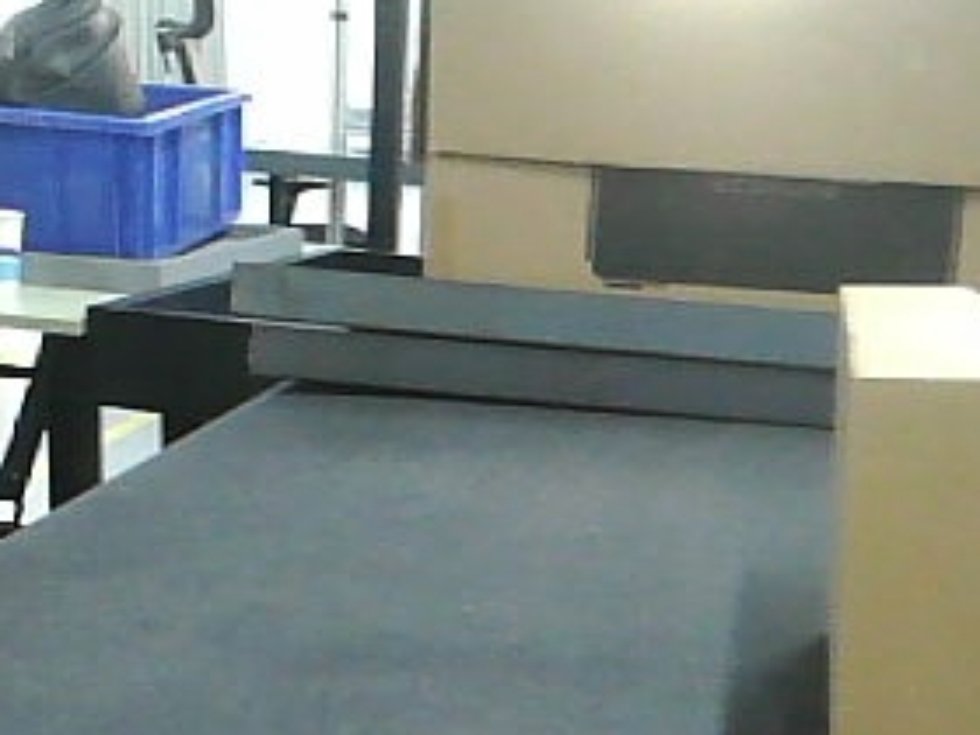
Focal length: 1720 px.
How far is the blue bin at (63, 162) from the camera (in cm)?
179.5
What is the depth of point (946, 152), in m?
1.13
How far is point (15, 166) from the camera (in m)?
1.84
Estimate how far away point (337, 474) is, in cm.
97.4
